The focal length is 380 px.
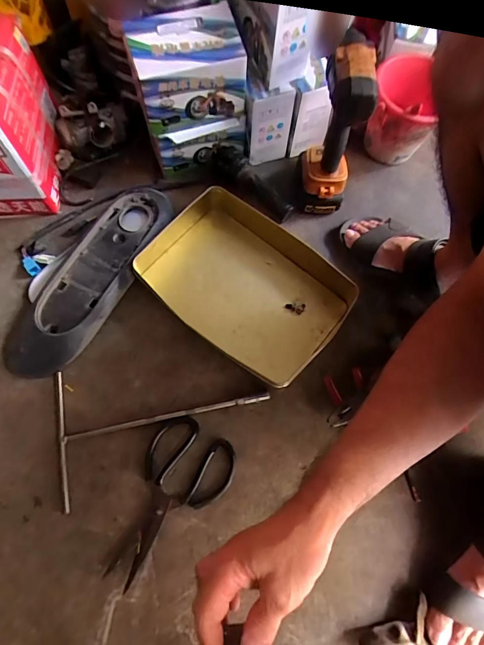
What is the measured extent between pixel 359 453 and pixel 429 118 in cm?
58.3

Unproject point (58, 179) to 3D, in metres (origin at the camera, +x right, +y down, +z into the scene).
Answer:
(-0.331, -0.259, 0.694)

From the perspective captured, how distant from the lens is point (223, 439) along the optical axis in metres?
0.551

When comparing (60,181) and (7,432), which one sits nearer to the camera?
(7,432)

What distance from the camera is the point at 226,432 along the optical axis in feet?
1.822

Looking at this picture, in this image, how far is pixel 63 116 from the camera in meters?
0.655

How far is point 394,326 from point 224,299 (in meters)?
0.288

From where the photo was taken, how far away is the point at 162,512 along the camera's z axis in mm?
511

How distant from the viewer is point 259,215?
0.633 meters

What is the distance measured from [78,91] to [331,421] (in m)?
0.705

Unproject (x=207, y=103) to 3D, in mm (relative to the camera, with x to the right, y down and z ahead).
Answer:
(-53, -338, 593)

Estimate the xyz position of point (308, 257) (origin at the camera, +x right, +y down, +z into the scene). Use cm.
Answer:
(11.0, -10.6, 63.3)

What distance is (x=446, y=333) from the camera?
0.322 metres

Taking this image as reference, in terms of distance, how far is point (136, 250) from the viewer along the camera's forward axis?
0.623 m

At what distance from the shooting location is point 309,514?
11.77 inches

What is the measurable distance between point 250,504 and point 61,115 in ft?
2.281

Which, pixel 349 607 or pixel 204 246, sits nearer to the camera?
pixel 349 607

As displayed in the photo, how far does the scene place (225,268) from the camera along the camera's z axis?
25.52 inches

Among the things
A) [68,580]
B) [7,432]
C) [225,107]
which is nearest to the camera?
[68,580]

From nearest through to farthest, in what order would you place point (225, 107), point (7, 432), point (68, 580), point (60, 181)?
1. point (68, 580)
2. point (7, 432)
3. point (225, 107)
4. point (60, 181)

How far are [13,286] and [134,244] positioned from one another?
0.213m

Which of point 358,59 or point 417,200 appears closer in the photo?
point 358,59

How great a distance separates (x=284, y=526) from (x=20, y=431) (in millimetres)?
433
